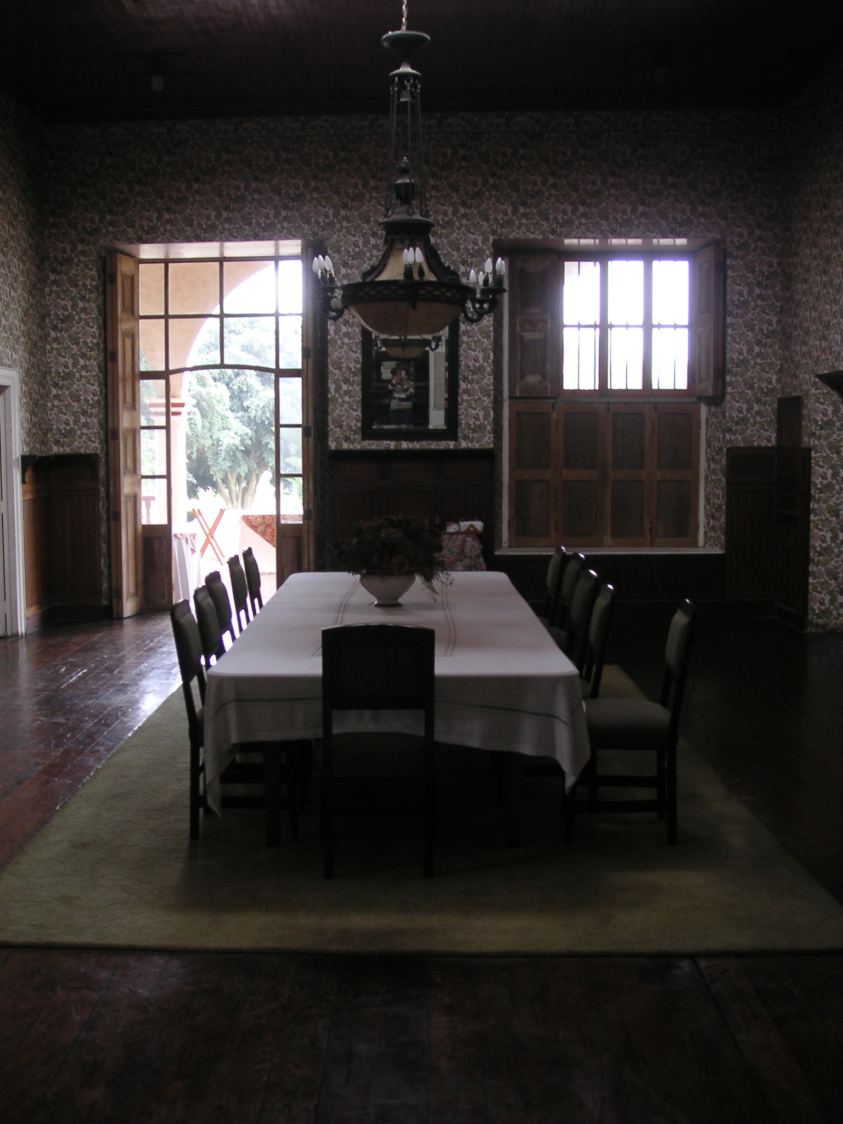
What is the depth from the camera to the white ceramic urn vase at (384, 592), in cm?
512.9
